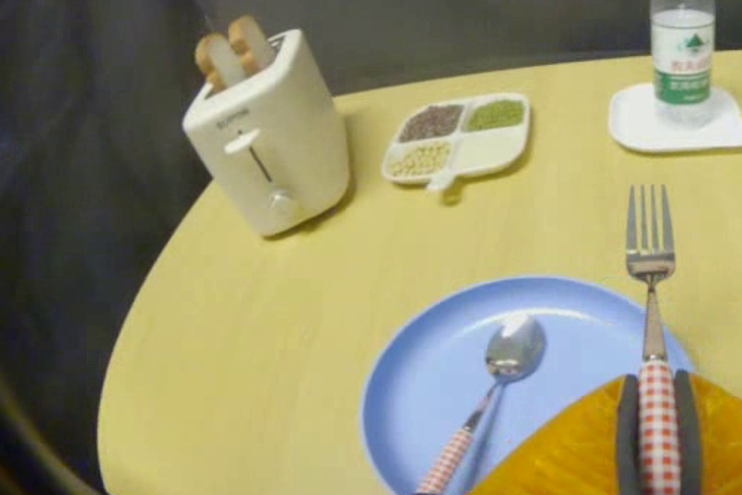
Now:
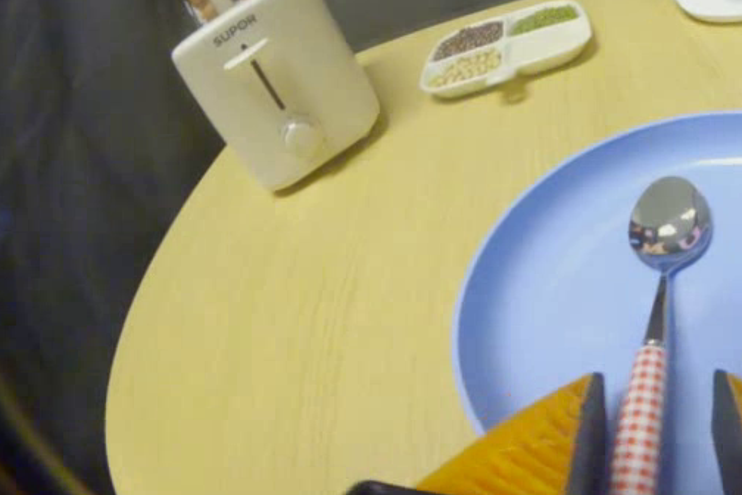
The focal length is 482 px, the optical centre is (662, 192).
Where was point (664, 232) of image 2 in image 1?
[505, 362]
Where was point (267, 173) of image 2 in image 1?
[256, 220]
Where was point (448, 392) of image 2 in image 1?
[363, 429]
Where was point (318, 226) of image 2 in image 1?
[293, 280]
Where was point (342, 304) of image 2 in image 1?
[304, 351]
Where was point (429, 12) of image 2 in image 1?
[418, 62]
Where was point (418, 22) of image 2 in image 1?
[406, 72]
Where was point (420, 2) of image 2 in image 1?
[411, 49]
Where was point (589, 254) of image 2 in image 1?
[459, 361]
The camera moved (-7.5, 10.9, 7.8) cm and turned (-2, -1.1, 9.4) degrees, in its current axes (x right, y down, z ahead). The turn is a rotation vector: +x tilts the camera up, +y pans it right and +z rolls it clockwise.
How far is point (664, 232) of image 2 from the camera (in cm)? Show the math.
In image 1: (505, 362)
Lens distortion: too large to triangulate
Estimated depth ≈ 20.6 cm
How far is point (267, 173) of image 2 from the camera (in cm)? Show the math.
In image 1: (256, 220)
Lens distortion: too large to triangulate
Estimated depth ≈ 29.2 cm
